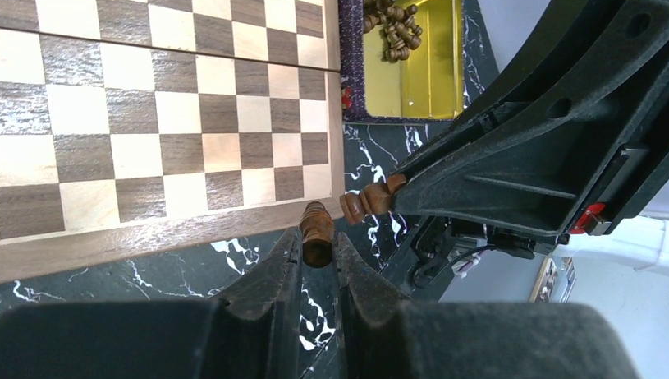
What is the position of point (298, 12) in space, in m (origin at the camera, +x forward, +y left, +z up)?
(0.315, 0.032, 0.157)

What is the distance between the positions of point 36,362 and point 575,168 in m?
0.185

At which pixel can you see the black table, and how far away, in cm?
(186,270), 28.8 cm

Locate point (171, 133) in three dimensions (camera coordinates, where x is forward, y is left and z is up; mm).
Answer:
(252, 118, 40)

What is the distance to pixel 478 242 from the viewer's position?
51.0cm

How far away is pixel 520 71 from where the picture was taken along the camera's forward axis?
6.36 inches

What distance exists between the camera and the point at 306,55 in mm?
324

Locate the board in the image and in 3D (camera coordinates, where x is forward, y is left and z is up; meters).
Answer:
(145, 117), at (0.241, 0.131, 0.049)

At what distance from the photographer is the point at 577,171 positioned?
15.7 centimetres

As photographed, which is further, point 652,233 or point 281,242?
point 652,233

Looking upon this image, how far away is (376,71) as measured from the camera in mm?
412

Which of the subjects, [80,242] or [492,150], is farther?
[80,242]

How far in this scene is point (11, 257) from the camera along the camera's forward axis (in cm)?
19.8

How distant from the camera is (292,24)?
312 millimetres

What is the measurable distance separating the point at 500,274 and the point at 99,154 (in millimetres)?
653

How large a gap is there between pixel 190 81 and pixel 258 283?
21.8cm

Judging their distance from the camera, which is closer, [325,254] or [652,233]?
[325,254]

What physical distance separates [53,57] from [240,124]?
0.125 metres

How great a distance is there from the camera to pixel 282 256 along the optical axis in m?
0.107
